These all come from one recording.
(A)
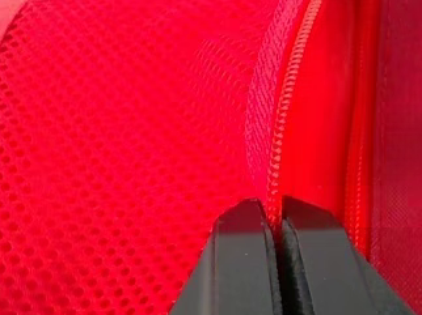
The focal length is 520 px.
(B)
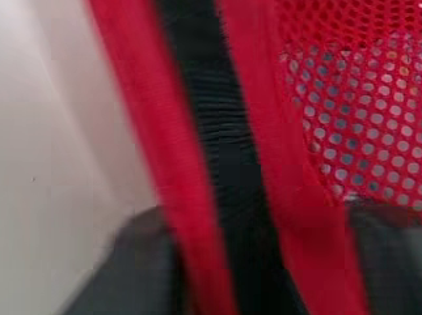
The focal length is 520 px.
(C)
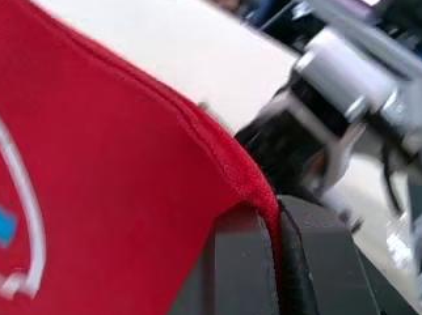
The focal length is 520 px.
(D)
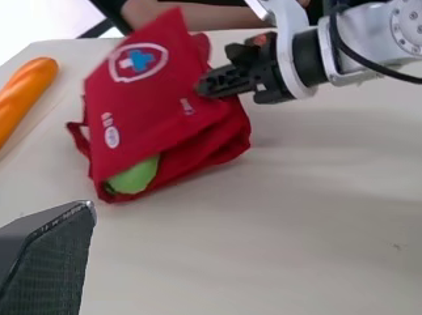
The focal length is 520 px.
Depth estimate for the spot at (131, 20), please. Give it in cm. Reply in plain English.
Its depth is about 97.2 cm.

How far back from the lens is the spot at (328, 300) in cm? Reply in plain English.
Maybe 34.3 cm.

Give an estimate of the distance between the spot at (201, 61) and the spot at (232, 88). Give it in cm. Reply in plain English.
It's about 6.8 cm.

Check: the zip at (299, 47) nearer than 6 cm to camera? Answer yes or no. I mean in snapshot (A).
no

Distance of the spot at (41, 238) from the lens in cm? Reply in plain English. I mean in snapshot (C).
Maybe 15.4 cm.

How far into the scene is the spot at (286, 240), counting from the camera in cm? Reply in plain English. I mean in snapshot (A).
The camera is 7.9 cm from the spot at (286, 240).

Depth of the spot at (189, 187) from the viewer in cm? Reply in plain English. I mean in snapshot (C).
I'd estimate 10.2 cm.

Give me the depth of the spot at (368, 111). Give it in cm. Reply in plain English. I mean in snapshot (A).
I'd estimate 12.7 cm.

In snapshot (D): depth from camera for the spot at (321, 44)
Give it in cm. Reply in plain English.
It's roughly 41.1 cm from the lens.

